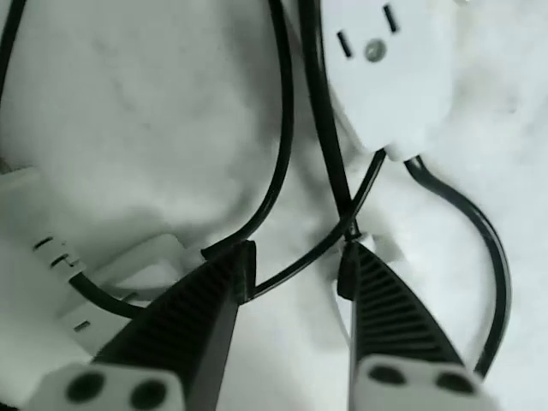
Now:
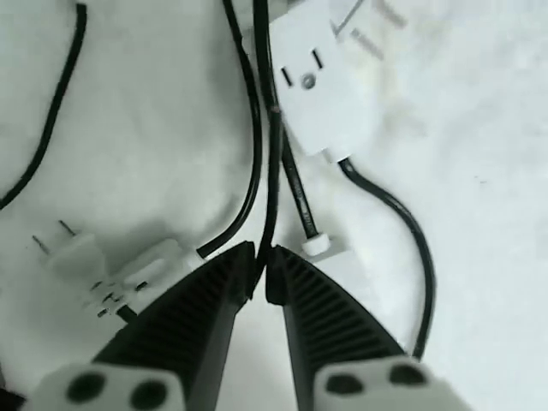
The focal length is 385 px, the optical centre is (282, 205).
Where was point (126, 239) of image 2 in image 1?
[108, 231]
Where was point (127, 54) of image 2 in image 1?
out of view
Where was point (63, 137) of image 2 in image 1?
[14, 97]
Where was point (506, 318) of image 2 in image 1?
out of view
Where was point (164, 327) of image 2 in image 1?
on the gripper
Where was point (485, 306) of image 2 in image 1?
out of view
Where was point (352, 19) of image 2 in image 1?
out of view
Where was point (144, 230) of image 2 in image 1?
[131, 221]
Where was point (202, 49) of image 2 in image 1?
out of view
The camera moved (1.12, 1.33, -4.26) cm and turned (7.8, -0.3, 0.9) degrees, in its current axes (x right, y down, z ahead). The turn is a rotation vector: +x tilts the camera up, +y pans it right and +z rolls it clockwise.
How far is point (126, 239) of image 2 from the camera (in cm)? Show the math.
Same point in image 1: (108, 231)
Lens distortion: small
Without the rotation = (108, 231) rotated by (-7.8, 0.3, -0.9) degrees = (108, 287)
Parallax in y = 287 − 239 = 48 px
Pixels from centre = 287 − 205 = 82 px
Depth = (focal length × move down − pixels from centre × move ahead) / parallax = (385 × 1.33 − 82 × (-4.26)) / 48 = (512.05 − (-349.32)) / 48 = 861.37 / 48 = 17.9 cm
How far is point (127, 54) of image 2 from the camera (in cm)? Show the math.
Same point in image 1: out of view, so can't triangulate
Depth by eye ≈ 15.4 cm
